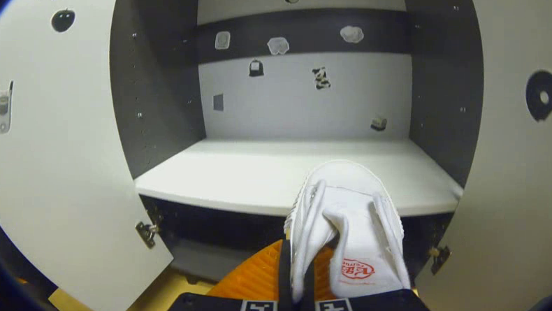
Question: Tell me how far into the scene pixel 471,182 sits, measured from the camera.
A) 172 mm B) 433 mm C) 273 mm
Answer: A

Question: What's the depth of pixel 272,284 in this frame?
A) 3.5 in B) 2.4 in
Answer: A

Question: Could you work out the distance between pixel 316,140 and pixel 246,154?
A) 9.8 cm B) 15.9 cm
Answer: B

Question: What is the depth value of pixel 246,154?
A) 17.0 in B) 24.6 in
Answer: A

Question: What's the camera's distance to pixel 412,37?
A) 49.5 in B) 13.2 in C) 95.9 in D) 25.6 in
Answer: B

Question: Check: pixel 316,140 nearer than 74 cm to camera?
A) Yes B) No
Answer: A

